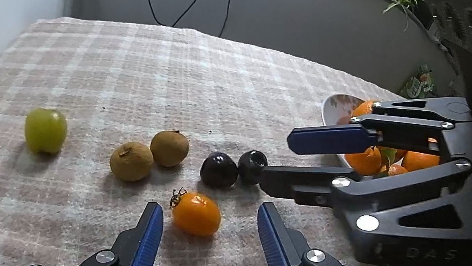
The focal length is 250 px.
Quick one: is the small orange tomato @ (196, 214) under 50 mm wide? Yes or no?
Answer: yes
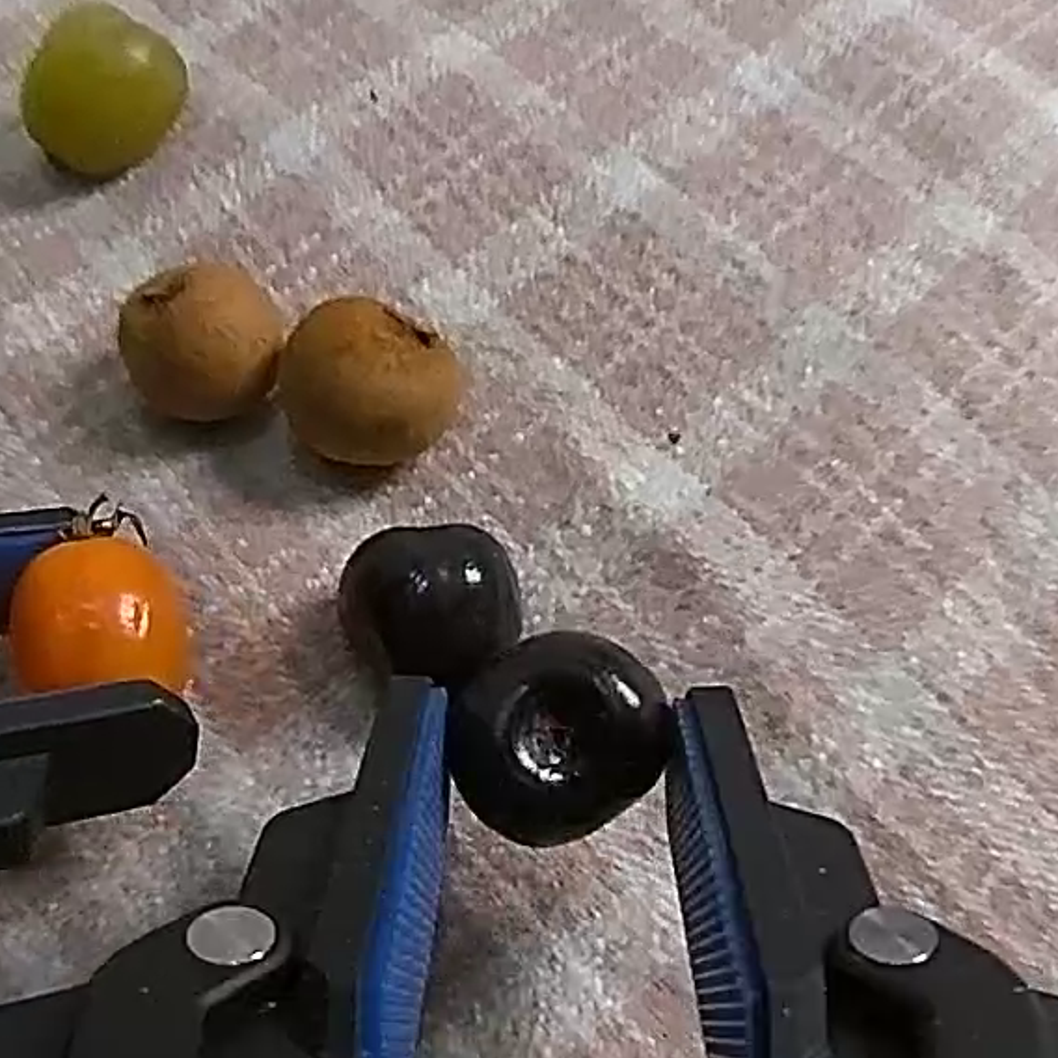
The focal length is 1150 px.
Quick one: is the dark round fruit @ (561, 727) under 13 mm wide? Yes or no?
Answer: no
